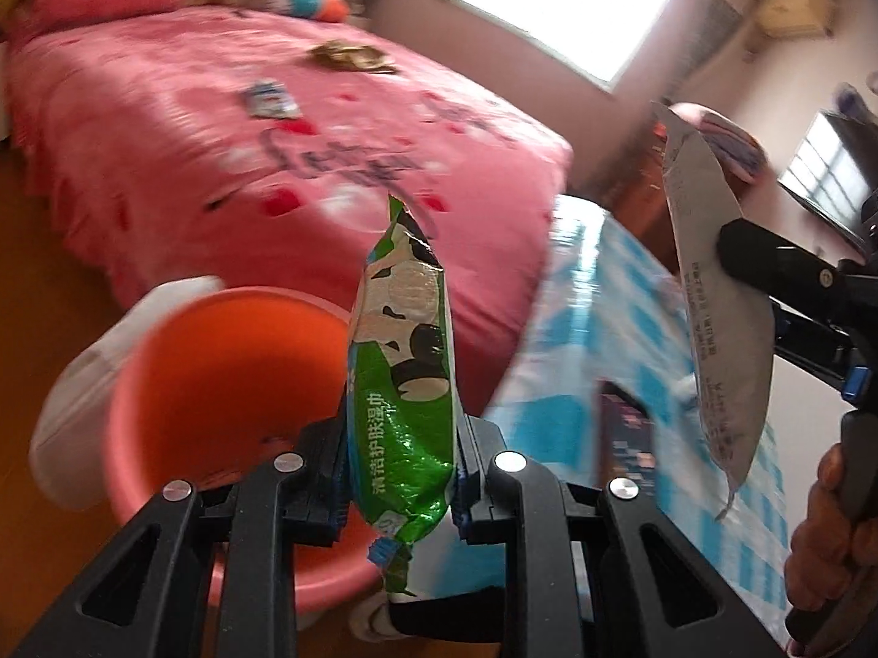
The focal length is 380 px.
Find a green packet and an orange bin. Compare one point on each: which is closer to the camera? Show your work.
Green packet: at (400, 351), depth ≈ 9.2 cm
Orange bin: at (277, 348), depth ≈ 31.6 cm
Depths: 9.2 < 31.6
Closer to the camera: green packet
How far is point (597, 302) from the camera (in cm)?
32.8
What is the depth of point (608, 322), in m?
0.316
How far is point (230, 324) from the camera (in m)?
0.277
